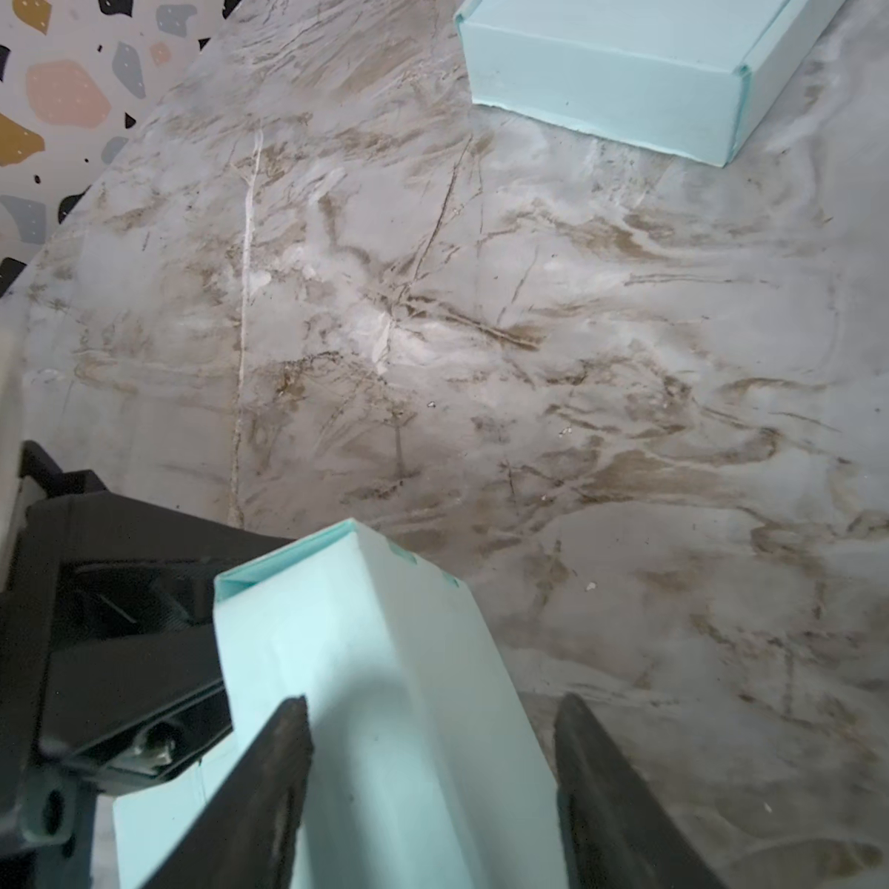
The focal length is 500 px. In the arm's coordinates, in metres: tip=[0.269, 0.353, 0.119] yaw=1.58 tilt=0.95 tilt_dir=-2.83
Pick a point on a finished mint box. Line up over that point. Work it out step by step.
Finished mint box: at (618, 61)
Where the gripper would land: (428, 723)
Offset right in the image ~ 0.066 m
Offset up in the image ~ 0.234 m
Image right, in the arm's axes = (cos(yaw), sin(yaw)) = (cos(1.58), sin(1.58)) = (-0.009, 1.000)
Image up, in the arm's axes = (-sin(yaw), cos(yaw)) = (-1.000, -0.009)
Move = offset right * image right + offset up * image up = 0.066 * (-0.009, 1.000) + 0.234 * (-1.000, -0.009) = (-0.235, 0.064) m
New position = tip + move = (0.269, 0.353) + (-0.235, 0.064) = (0.034, 0.417) m
Length of the move = sqrt((-0.235)**2 + 0.064**2) = 0.244 m
Already lined up (within 0.02 m)? 0.244 >= 0.02, so no
